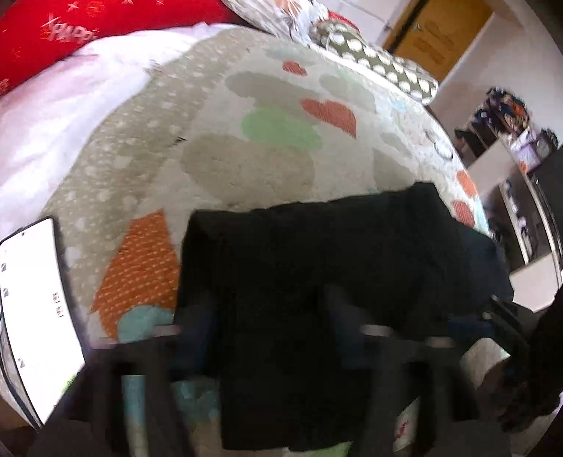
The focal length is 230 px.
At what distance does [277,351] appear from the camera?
11.5 centimetres

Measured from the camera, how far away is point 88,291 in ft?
0.357

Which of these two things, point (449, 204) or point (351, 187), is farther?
point (449, 204)

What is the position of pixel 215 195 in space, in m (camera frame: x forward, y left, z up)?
(0.178, 0.054, 0.027)

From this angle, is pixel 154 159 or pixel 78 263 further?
pixel 154 159

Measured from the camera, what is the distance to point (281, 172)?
212mm

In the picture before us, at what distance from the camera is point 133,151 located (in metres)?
0.168

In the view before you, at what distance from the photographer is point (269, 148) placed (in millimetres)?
223

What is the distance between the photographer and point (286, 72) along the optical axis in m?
0.318

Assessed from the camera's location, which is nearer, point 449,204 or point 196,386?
point 196,386

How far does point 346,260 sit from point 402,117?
427mm

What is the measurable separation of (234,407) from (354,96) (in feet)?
1.524

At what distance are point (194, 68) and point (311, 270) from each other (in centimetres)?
32.2

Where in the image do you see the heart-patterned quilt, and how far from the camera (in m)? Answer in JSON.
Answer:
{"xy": [245, 163], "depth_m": 0.203}

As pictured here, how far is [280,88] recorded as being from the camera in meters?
0.291

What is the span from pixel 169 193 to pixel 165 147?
5.4cm

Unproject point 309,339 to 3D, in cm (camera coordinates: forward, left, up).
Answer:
(12.4, -1.7, -6.6)

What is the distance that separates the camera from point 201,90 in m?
0.238
